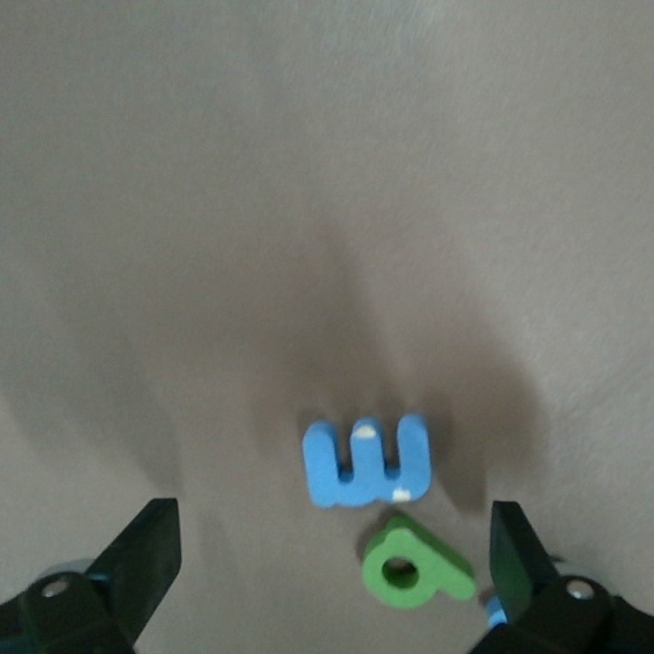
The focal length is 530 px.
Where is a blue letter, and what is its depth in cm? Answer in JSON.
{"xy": [365, 462], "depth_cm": 15.3}
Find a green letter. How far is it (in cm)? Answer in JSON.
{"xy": [416, 562], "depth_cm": 15.7}
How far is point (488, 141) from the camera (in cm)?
14.1
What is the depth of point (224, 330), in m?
0.156
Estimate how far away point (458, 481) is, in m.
0.160
